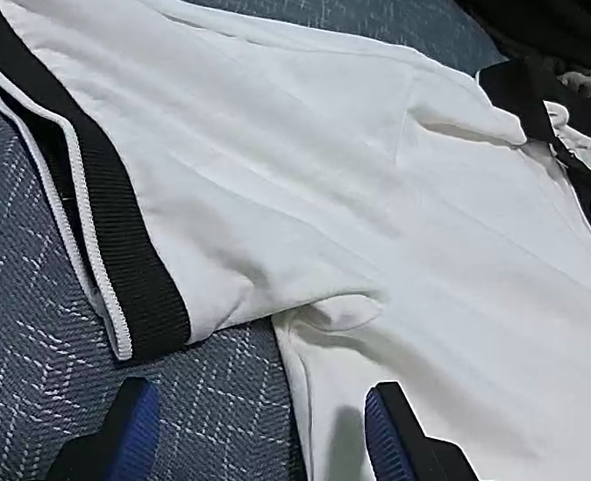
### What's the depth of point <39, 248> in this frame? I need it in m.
roughly 0.123m

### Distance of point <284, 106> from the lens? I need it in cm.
roughly 17.9cm

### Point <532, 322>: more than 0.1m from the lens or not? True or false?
true

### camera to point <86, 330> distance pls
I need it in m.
roughly 0.119m

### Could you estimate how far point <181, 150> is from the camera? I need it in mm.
roughly 154mm

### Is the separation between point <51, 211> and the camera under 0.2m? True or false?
true

